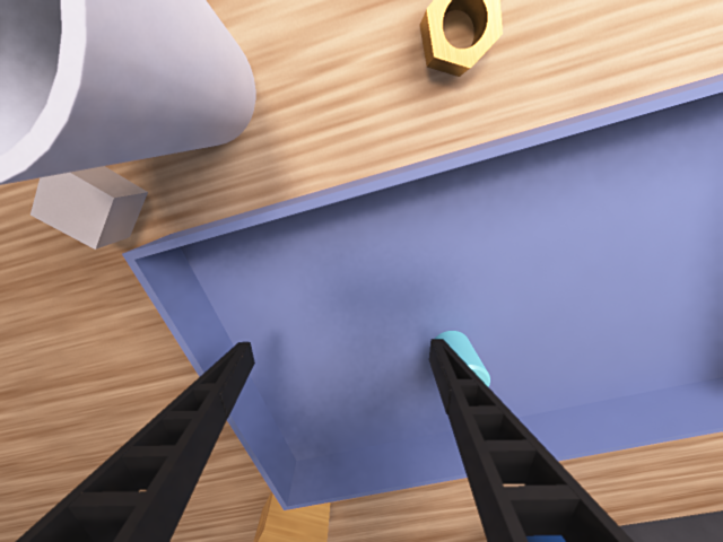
How far into the scene is the block at (89, 204), counting from the camera? Give it in cm.
About 12.0 centimeters.
Using depth, how far is the cup at (115, 84) from the nut at (445, 53)? Give it in cm.
About 10.7 centimeters.
what is distance of the cup at (115, 84) to the camera
Give it in cm.
About 4.7 centimeters.
Tell me how far into the scene pixel (314, 466) sits, measured from the camera. Give it in cm.
About 20.0 centimeters.
Figure out whether the nut at (445, 53) or the tray at (488, 261) is nearer the camera.
The nut.
How far is the tray at (488, 261) from the block at (89, 204)? Give it in cm.
About 18.7 centimeters.
